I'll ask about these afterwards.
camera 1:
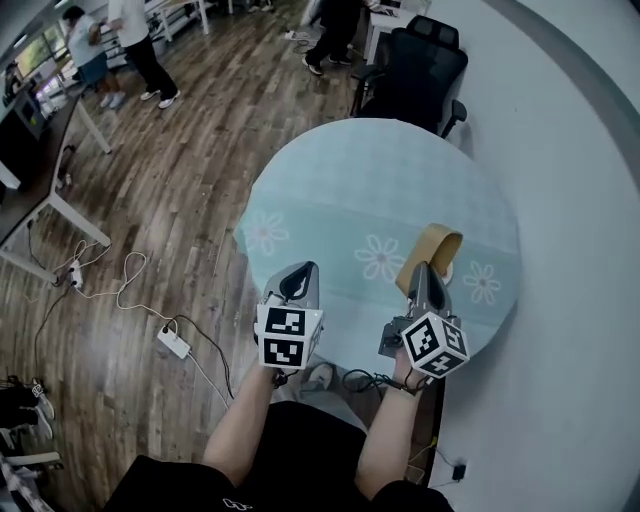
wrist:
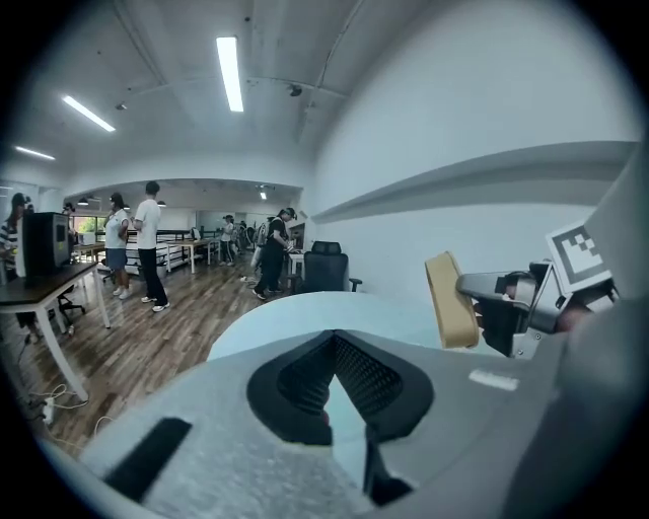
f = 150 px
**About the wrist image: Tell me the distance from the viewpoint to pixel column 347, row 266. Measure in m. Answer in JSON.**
{"value_m": 1.79}

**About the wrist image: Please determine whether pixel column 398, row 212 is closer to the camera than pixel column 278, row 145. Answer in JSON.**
{"value": true}

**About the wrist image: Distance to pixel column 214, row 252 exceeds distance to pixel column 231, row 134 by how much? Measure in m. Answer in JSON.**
{"value_m": 2.27}

